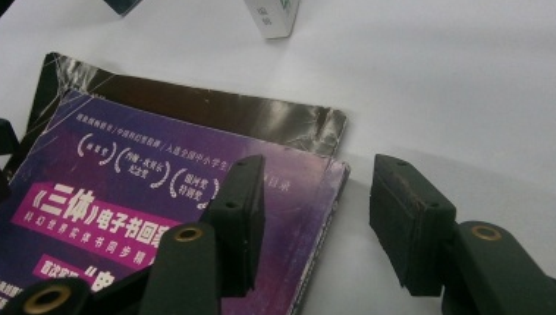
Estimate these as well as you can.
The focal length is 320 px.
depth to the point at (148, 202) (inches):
5.9
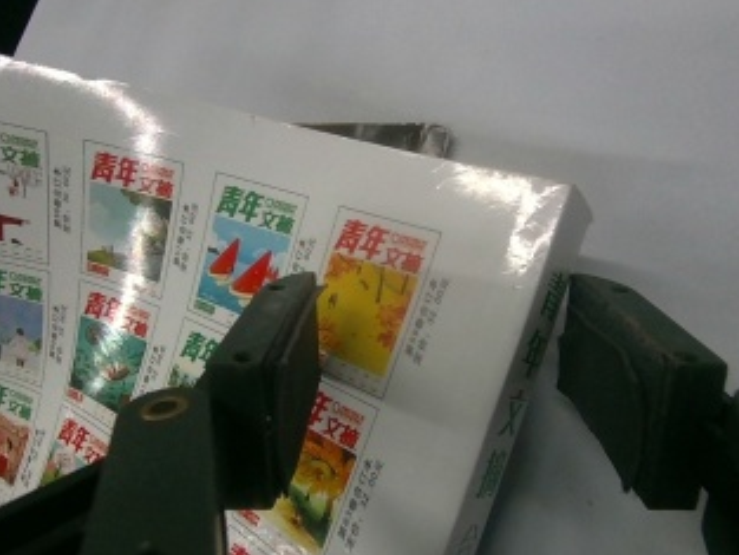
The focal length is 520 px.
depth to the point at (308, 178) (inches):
4.0
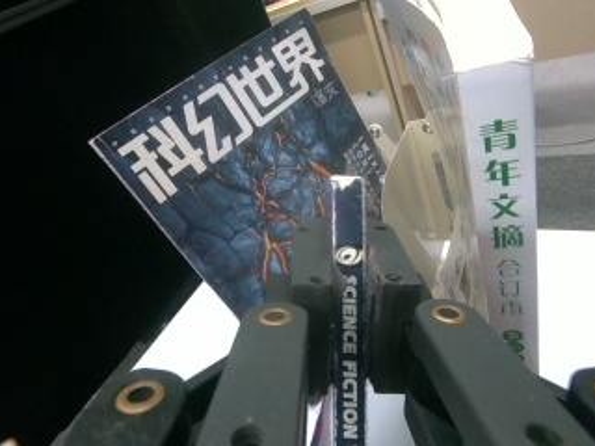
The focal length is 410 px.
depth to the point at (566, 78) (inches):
71.7
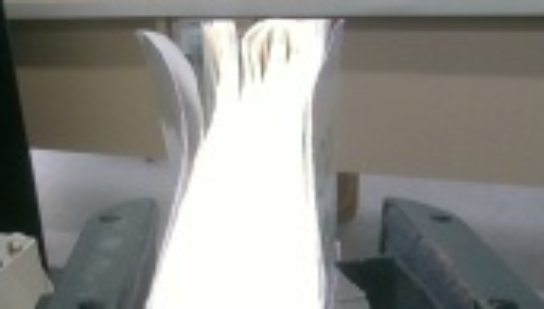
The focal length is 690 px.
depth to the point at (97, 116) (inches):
67.4
